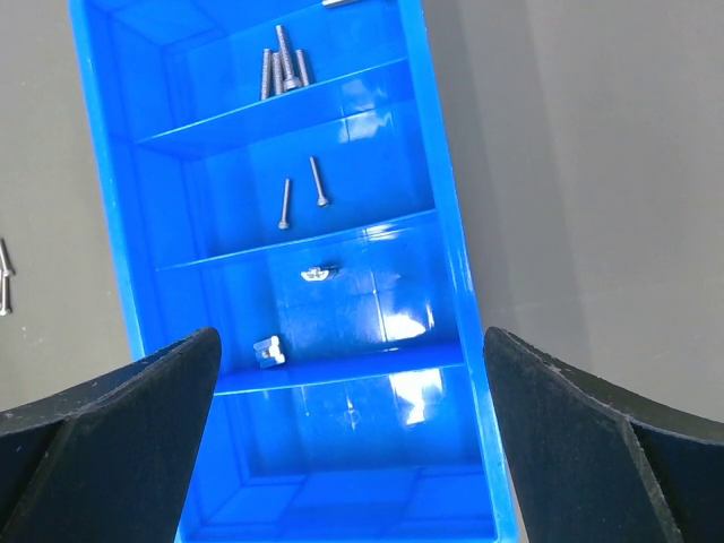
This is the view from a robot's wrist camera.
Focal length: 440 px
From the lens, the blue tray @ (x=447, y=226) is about 0.208 metres away.
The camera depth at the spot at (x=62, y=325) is 0.379 metres.
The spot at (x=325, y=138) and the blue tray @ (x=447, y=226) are 0.137 metres apart.
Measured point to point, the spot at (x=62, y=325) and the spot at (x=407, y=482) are 0.317 metres apart.
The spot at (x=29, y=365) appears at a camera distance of 0.392 metres.
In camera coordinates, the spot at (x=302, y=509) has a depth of 0.276 metres.
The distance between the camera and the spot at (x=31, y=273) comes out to 0.386 metres.
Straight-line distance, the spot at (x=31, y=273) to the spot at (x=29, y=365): 0.083 metres.
